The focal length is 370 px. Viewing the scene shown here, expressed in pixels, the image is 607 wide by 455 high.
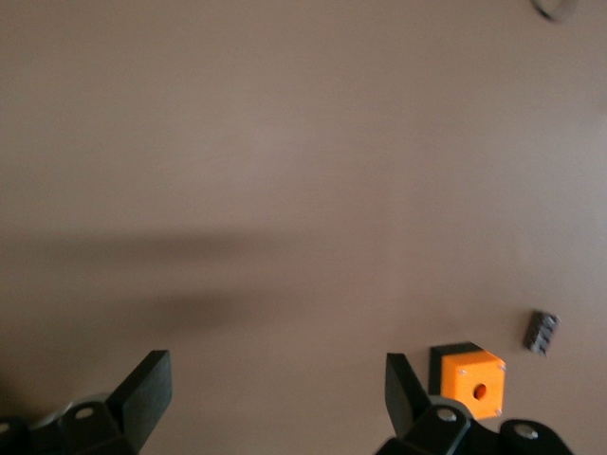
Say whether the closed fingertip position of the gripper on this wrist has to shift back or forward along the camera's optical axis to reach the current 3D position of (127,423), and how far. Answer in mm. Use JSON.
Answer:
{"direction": "back", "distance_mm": 43}

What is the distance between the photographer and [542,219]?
1.782 ft

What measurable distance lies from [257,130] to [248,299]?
0.667 ft

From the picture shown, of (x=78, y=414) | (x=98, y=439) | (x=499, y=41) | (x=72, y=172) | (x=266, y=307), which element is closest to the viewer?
(x=98, y=439)

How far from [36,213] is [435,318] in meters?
0.51

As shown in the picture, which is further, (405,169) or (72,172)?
(405,169)

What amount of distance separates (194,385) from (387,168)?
1.192ft

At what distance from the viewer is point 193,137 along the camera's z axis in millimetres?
413

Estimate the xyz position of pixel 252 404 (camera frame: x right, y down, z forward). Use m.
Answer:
(-0.068, 0.226, 0.470)

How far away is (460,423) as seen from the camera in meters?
0.10

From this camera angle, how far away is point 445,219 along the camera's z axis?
19.80 inches

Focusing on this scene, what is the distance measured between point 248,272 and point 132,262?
0.431 feet

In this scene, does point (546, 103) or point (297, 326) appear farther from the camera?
point (546, 103)

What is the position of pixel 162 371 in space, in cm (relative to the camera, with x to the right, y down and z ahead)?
(-5.9, 5.9, 15.1)

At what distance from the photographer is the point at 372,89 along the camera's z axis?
456 mm

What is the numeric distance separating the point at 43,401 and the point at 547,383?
2.328 feet

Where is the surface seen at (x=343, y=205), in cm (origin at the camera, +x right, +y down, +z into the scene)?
(4.8, -3.0, 46.6)

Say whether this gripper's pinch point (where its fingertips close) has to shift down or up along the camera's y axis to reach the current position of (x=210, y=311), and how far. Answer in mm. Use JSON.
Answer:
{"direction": "down", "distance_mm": 40}

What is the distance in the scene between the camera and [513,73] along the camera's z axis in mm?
501

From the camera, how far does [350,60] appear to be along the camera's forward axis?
444mm

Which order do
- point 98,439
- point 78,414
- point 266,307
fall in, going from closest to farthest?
point 98,439 → point 78,414 → point 266,307

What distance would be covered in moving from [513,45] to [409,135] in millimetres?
198

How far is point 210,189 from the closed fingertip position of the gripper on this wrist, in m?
0.30

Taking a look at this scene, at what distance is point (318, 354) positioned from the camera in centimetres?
48.3

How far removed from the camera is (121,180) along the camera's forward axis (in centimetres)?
40.0

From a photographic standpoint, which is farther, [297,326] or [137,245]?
[297,326]

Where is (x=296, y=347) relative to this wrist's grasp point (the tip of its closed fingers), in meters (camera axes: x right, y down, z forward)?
(-0.002, 0.093, 0.310)
